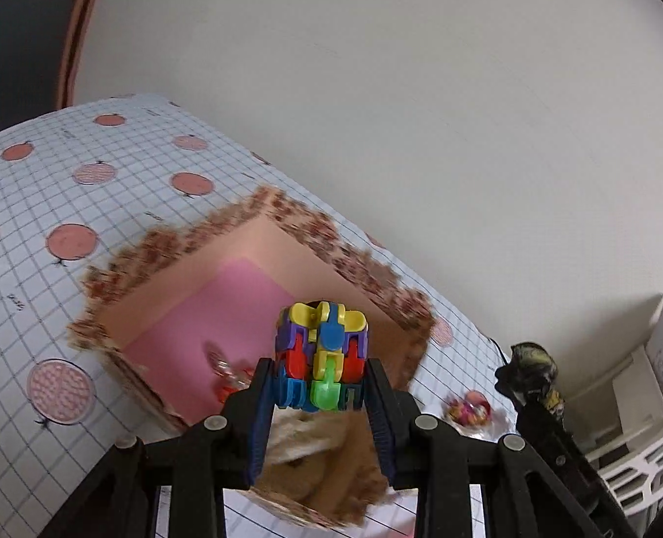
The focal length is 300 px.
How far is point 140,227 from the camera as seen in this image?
324 mm

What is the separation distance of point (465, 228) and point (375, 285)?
0.311 metres

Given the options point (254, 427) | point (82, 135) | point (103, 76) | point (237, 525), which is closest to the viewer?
point (254, 427)

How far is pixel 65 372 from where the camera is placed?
17.6 centimetres

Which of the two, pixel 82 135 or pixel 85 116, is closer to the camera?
pixel 82 135

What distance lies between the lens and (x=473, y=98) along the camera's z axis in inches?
16.53

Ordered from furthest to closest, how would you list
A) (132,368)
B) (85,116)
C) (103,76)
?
(103,76)
(85,116)
(132,368)

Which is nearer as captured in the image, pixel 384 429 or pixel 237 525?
pixel 384 429

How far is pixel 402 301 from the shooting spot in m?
0.312

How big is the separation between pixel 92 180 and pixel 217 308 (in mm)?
288

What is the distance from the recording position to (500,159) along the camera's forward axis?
1.469ft

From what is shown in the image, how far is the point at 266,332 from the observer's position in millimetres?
320

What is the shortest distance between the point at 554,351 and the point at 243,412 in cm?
72.1

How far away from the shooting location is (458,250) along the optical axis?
554 mm

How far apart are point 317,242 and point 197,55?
2.162 feet

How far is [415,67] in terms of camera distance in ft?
1.427

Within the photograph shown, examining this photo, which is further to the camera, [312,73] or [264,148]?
[264,148]

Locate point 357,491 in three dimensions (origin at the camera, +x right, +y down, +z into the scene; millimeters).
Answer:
(20, 149, 162)

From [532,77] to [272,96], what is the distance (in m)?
0.514

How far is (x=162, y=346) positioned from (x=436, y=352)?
1.277 feet

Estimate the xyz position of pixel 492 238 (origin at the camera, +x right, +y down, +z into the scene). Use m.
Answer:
(0.306, -0.062, 0.513)

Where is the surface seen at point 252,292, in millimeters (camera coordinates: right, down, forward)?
(-93, 27, 347)

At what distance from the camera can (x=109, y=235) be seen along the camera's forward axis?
0.955ft
